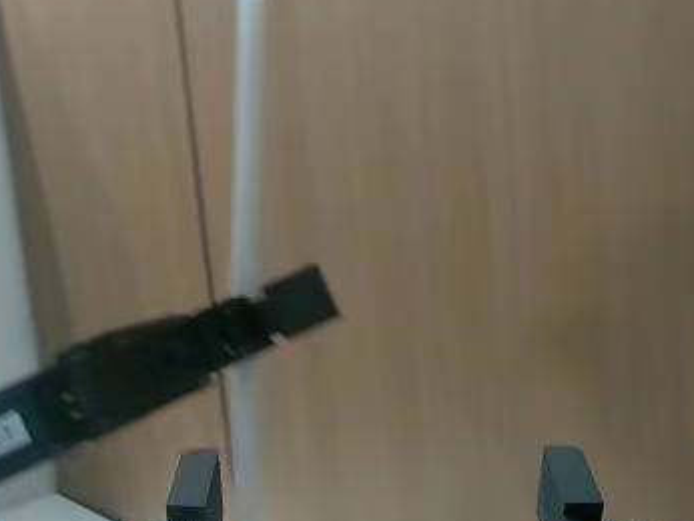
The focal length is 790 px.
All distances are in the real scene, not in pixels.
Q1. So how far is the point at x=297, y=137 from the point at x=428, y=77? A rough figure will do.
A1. The distance separating the point at x=297, y=137 and the point at x=428, y=77 is roughly 5 in.

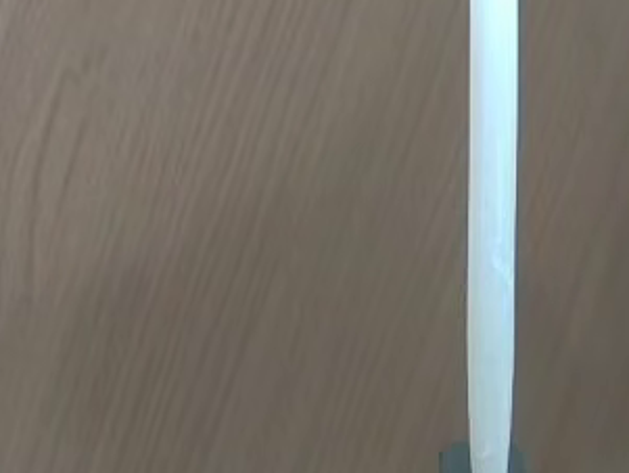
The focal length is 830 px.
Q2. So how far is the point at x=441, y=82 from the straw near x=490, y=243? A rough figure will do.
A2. The distance separating the point at x=441, y=82 and the straw near x=490, y=243 is roughly 10 in.

